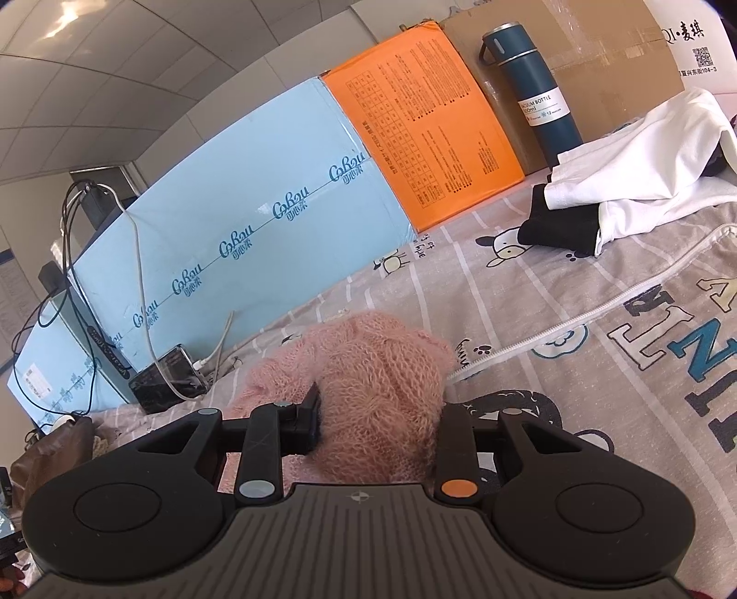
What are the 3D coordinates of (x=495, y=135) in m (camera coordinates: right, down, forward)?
(0.202, -0.249, 0.427)

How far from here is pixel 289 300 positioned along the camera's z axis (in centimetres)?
45.7

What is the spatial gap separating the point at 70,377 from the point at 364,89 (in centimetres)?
70.7

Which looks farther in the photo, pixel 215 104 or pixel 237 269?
pixel 215 104

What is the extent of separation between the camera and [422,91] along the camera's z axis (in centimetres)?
41.4

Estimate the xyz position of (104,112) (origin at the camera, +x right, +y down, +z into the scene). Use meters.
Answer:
(-2.236, -1.733, 2.068)

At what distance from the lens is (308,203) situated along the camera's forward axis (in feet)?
1.391

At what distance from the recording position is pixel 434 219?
1.638ft

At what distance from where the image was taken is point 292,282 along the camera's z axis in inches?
17.73

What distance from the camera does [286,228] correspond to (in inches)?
16.87

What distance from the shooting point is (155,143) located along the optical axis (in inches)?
136.38

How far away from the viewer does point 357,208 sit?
0.438m

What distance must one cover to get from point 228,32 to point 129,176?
229.2 centimetres

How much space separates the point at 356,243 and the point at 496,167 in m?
0.240

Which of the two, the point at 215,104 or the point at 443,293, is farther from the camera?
the point at 215,104

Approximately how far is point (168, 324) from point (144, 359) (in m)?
0.076

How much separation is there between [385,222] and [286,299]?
0.168 metres

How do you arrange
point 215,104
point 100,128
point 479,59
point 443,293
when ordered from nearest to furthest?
1. point 443,293
2. point 479,59
3. point 100,128
4. point 215,104

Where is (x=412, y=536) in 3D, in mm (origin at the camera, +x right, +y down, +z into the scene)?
(9, 36, 45)

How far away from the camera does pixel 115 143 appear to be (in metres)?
2.744

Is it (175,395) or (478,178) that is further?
(478,178)

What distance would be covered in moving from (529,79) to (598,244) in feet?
0.907

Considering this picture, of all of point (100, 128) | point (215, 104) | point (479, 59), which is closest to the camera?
point (479, 59)
